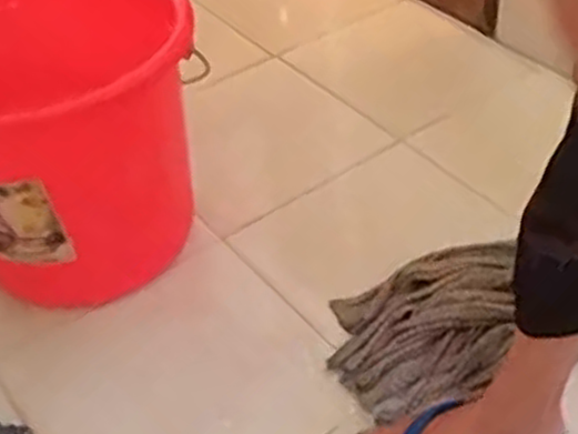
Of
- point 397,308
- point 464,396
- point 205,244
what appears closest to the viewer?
point 464,396

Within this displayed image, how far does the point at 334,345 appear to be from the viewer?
2.959 feet

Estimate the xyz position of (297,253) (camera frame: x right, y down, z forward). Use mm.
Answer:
(12, 45, 1009)

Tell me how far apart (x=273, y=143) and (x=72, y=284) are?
54.8 centimetres

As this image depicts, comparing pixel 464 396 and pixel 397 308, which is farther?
pixel 397 308

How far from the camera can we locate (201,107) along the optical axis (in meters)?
1.316

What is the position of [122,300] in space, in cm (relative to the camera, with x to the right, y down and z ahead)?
(-19.0, 9.6, 95.5)

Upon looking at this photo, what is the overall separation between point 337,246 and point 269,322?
0.451 ft

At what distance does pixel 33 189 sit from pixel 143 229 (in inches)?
6.90

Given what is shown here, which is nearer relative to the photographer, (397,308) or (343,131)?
(397,308)

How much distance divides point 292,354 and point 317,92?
602mm

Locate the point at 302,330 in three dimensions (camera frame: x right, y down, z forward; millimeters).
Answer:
(16, 128, 926)

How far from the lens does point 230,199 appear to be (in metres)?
1.352

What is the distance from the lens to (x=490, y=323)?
83.8 cm

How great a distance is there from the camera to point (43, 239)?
85.0 cm

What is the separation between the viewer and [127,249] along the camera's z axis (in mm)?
947

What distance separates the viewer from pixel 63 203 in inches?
33.11

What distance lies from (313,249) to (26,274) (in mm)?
335

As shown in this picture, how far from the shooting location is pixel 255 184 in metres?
1.355

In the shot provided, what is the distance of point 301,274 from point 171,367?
194 mm

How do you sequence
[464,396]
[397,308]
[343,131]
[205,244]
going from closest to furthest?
[464,396] → [397,308] → [205,244] → [343,131]

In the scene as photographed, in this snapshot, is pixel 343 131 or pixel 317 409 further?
pixel 343 131

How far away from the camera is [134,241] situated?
3.125 ft
